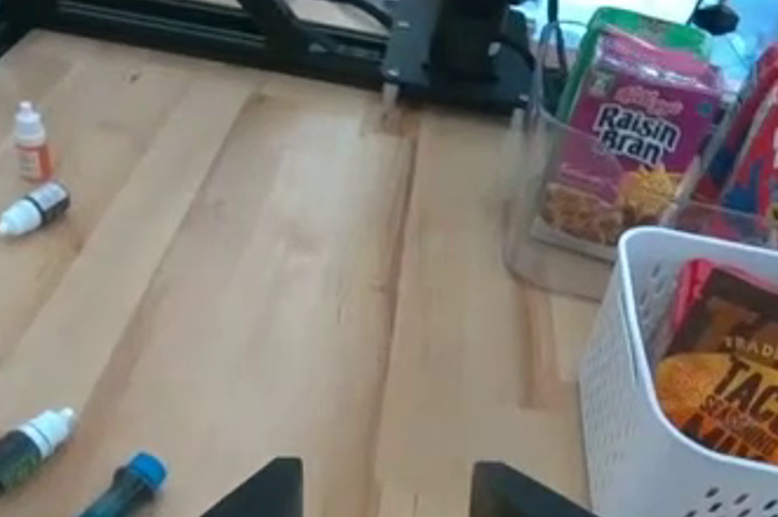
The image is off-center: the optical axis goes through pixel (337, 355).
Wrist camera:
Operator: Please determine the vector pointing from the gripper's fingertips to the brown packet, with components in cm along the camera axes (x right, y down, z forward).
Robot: [16.4, -0.6, 18.6]
